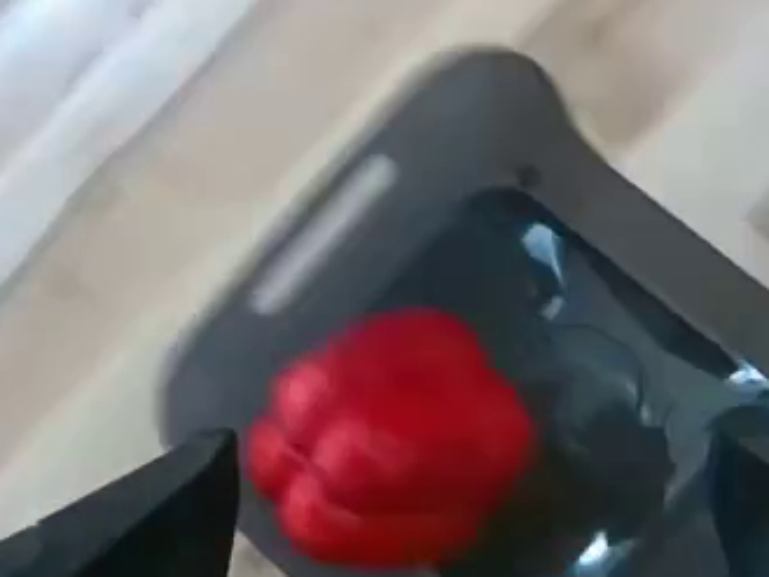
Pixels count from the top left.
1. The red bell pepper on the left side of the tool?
yep
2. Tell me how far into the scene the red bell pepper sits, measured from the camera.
about 7.5 inches
